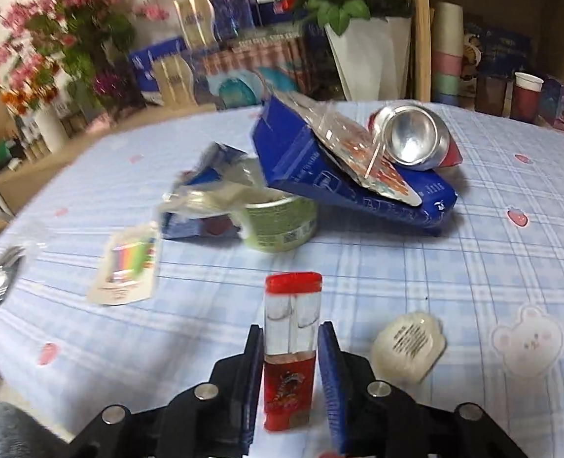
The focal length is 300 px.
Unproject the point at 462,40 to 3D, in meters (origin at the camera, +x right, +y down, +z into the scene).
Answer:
(0.331, -0.370, 0.417)

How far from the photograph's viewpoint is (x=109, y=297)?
23.8 centimetres

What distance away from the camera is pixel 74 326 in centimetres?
21.8

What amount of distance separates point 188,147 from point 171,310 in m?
0.322

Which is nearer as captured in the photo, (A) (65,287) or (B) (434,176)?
(B) (434,176)

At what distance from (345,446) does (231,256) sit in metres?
0.203

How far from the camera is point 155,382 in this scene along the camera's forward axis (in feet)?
0.561

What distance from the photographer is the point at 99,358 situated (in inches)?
7.46

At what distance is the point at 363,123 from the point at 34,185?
127.6cm

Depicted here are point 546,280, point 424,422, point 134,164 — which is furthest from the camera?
point 134,164

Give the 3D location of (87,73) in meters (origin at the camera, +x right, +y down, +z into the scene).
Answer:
(-0.704, -0.585, 0.830)

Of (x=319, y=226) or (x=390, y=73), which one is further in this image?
(x=390, y=73)

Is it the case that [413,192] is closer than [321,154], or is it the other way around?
[321,154]

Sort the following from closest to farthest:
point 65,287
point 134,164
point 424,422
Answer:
point 424,422 → point 65,287 → point 134,164

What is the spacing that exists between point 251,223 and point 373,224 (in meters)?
0.105

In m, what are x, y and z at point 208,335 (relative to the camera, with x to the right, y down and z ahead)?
(-0.051, 0.072, 0.196)

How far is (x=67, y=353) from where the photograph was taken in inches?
7.70

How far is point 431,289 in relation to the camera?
0.194 metres

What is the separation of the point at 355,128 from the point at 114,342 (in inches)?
10.58

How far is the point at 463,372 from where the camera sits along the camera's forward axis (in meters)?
0.143

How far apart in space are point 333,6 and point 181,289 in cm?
47.4

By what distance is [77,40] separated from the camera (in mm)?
689

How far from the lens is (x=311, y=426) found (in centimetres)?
13.9
